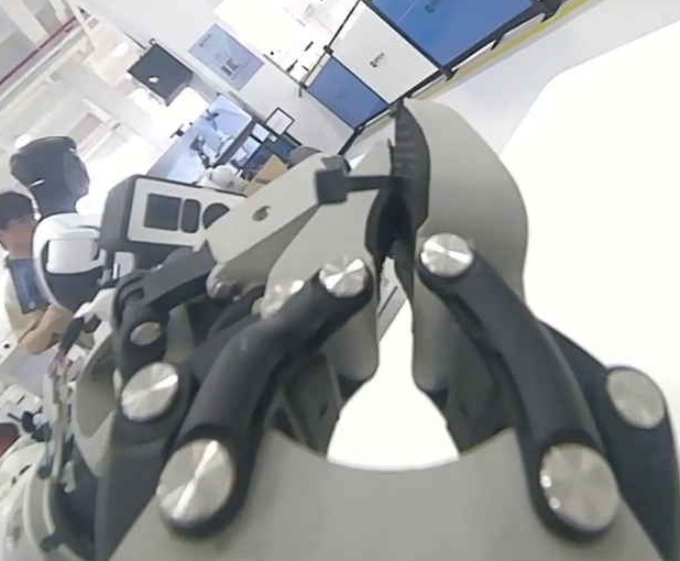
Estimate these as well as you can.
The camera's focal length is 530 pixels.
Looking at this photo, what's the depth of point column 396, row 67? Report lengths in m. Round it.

4.0

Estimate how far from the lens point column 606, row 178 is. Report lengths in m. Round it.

0.4

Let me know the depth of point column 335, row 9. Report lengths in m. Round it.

6.5

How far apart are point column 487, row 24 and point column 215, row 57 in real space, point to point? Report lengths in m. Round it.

3.0

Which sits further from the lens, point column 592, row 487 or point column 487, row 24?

point column 487, row 24

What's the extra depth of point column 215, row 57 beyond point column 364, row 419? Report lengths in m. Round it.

4.4

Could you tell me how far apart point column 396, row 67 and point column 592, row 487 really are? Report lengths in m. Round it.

4.4

